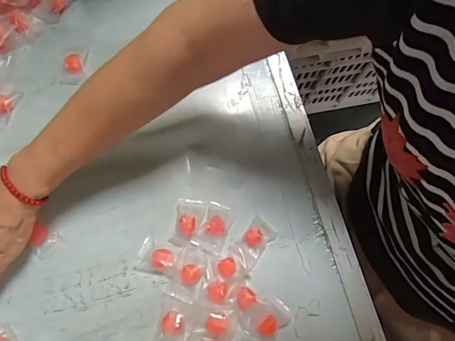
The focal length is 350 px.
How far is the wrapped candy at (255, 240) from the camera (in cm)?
38.5
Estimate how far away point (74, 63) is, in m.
0.431
